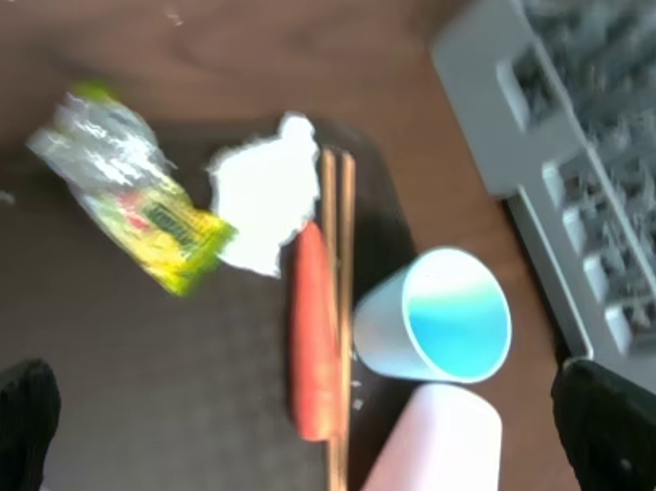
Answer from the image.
Query: Looking at the picture, what's the actual width of the carrot at (315, 372) in cm?
Result: around 2.6cm
